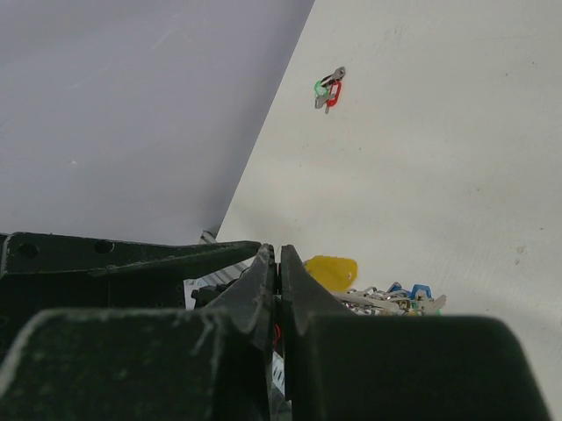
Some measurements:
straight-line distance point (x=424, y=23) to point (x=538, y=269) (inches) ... 15.4
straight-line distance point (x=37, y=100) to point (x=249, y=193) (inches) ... 15.9
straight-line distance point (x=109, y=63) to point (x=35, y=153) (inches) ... 8.0
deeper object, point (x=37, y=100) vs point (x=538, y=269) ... point (x=37, y=100)
